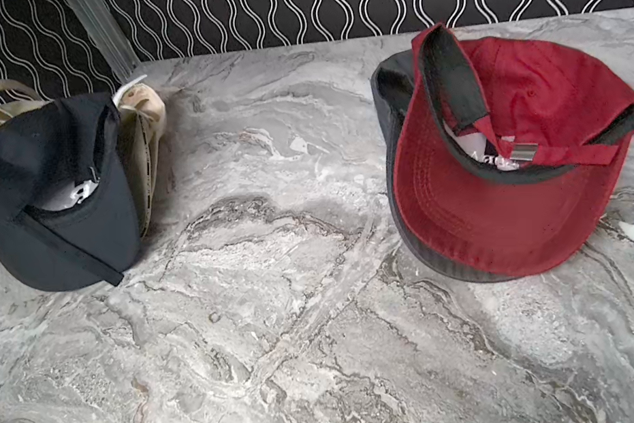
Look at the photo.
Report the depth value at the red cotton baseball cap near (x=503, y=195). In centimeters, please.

40.0cm

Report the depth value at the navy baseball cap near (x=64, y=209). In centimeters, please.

52.8cm

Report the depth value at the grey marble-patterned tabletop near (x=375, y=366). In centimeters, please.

37.3cm

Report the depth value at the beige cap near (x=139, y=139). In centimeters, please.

58.1cm

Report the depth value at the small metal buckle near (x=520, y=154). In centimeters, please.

41.1cm

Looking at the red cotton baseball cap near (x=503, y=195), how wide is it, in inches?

8.7in

